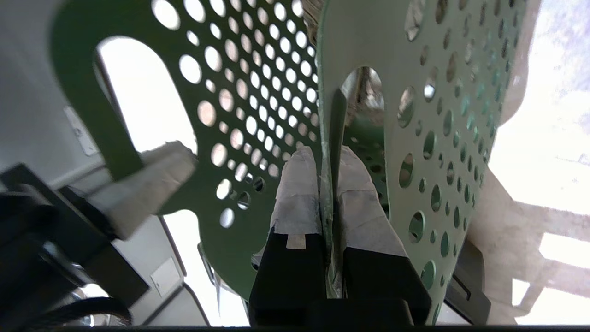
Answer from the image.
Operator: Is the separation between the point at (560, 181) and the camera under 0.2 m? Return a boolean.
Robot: false
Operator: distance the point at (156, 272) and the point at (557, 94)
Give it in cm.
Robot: 147.1 cm
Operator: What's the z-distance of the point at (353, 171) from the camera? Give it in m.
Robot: 0.110 m
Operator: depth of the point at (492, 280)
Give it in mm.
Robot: 591 mm
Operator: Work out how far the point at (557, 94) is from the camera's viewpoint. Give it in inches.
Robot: 15.0 in
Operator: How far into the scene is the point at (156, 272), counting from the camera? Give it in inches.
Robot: 52.3 in
